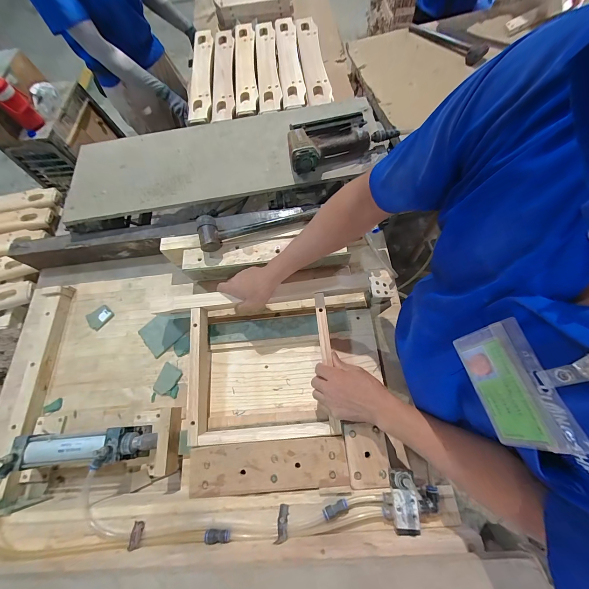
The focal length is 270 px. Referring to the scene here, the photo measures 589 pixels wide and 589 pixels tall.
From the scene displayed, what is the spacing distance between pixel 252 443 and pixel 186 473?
6.36 inches

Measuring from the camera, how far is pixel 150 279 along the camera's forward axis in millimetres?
729

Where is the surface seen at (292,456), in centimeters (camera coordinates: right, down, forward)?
(-0.4, 29.2, 48.5)

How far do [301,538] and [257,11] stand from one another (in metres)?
1.611

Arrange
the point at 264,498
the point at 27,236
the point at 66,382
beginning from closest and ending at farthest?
the point at 264,498 → the point at 66,382 → the point at 27,236

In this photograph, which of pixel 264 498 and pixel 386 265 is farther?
pixel 386 265

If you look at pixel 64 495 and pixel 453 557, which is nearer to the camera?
pixel 453 557

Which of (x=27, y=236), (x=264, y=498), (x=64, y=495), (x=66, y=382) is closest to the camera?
(x=264, y=498)

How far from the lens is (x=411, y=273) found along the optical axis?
5.206 feet

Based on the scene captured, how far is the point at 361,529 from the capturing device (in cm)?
42.5

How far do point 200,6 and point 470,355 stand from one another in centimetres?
197.4

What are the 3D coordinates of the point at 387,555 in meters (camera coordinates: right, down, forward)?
(0.127, 0.357, 0.367)

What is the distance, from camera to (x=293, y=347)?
616mm

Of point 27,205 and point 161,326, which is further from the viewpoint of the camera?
point 27,205

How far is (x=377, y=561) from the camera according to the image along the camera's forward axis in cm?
35.8

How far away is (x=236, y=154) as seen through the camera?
0.711 meters

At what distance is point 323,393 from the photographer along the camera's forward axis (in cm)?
48.2

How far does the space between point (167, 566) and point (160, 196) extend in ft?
2.340

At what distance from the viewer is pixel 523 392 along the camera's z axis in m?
0.219

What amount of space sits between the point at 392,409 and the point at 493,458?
0.133m

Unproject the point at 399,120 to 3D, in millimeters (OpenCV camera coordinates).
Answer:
(364, -603, 927)

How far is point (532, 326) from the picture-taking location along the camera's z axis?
0.206 m

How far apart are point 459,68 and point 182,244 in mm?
1171
